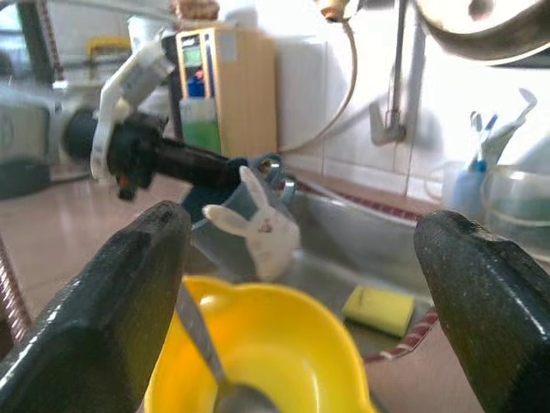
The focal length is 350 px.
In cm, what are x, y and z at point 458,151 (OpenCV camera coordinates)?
(28.7, -7.9, 53.6)

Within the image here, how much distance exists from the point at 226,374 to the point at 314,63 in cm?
63.4

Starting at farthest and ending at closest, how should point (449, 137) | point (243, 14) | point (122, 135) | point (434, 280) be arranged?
1. point (243, 14)
2. point (449, 137)
3. point (122, 135)
4. point (434, 280)

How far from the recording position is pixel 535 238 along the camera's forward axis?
39.1 cm

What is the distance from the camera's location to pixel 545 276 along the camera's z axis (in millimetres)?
63

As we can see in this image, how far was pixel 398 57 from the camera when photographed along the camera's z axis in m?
0.539

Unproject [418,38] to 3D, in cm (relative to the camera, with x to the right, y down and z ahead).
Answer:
(22.5, -25.6, 53.5)

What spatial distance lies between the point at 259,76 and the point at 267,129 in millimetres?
113

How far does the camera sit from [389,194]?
24.52 inches

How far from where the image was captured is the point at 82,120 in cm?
28.1

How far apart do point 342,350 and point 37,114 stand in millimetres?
284

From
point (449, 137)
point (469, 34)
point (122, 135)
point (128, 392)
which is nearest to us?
point (128, 392)

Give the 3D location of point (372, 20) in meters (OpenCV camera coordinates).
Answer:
(0.165, -0.309, 0.582)

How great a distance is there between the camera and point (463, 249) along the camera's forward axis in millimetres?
75

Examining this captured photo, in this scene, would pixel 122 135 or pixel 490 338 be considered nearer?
pixel 490 338

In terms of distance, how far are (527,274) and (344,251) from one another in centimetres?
58.6

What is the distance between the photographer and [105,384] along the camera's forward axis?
0.059 metres

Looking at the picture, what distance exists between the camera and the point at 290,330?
0.212 m

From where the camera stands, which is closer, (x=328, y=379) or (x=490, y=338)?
(x=490, y=338)

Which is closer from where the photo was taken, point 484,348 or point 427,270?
point 484,348

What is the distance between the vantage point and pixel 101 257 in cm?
6.7

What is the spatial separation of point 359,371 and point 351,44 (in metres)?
0.455

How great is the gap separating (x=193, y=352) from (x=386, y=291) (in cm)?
44.6
